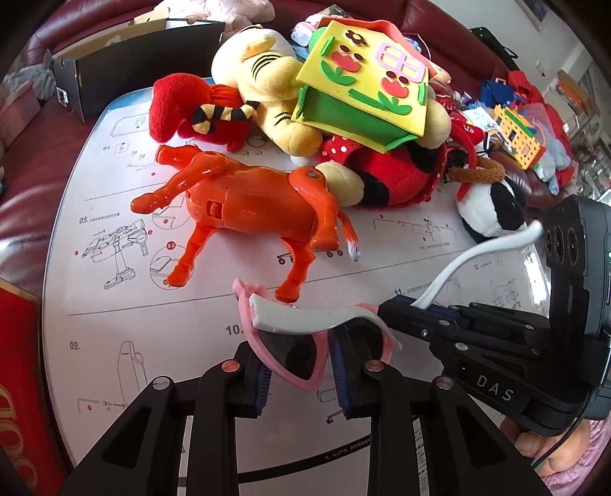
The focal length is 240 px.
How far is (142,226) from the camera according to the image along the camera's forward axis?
153 millimetres

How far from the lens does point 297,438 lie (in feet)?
0.400

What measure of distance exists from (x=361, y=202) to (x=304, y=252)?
72 millimetres

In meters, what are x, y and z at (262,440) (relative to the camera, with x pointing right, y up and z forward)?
(-0.027, -0.115, 0.117)

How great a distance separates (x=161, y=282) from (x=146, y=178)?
105 millimetres

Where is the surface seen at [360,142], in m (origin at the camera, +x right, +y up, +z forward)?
(0.043, 0.091, 0.160)

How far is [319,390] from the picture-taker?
5.50 inches

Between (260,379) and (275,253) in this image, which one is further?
(275,253)

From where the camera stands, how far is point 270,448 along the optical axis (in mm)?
115

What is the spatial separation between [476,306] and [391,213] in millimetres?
121

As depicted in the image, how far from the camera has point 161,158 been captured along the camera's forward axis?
14.6 centimetres

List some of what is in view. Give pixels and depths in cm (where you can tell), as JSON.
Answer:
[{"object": "bench", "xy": [114, 381]}, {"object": "pink heart-shaped plastic sunglasses", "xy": [302, 343], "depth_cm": 9.8}, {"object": "orange plastic toy horse", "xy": [255, 202], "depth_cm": 13.2}]

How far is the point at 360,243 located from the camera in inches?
7.64

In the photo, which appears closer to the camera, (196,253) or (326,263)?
(196,253)

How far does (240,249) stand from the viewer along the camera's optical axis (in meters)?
0.167

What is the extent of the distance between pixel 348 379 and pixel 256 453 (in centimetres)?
10.3

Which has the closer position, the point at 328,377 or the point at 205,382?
the point at 205,382

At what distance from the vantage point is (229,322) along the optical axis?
14.5cm
